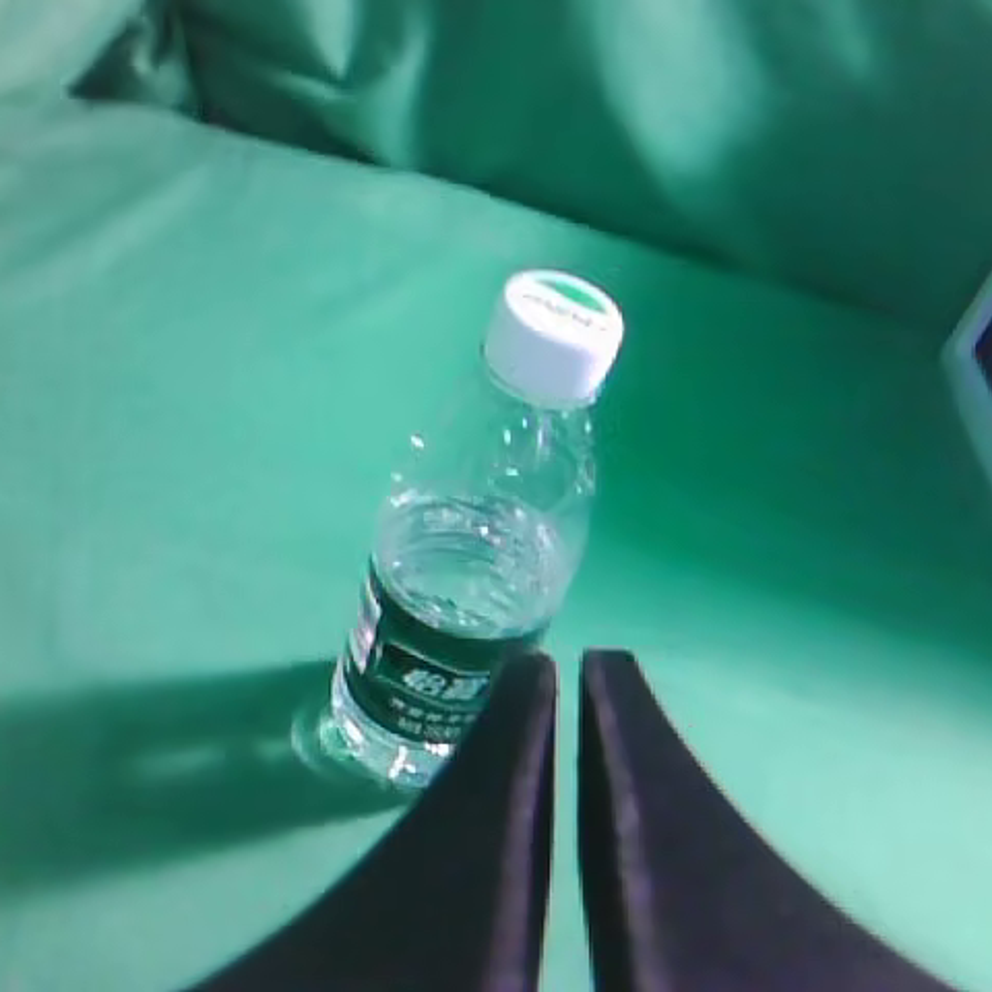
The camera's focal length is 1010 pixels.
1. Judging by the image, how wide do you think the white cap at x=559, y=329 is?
~3.0 centimeters
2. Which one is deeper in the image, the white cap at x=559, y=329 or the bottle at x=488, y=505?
the bottle
